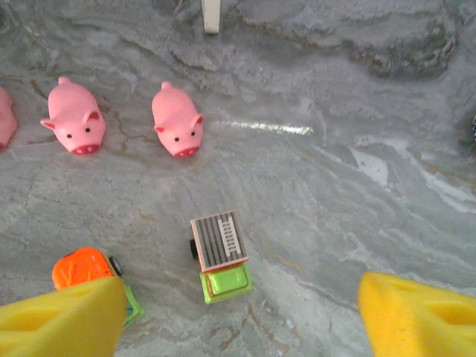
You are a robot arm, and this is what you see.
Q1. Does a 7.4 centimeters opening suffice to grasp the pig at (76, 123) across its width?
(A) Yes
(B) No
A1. A

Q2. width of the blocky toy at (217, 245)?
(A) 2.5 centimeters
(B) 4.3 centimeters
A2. A

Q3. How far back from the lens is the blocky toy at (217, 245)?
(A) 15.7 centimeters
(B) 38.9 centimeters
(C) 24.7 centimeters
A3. A

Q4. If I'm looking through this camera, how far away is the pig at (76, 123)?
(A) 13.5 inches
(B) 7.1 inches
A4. B

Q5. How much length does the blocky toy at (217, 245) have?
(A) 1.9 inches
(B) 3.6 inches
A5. A

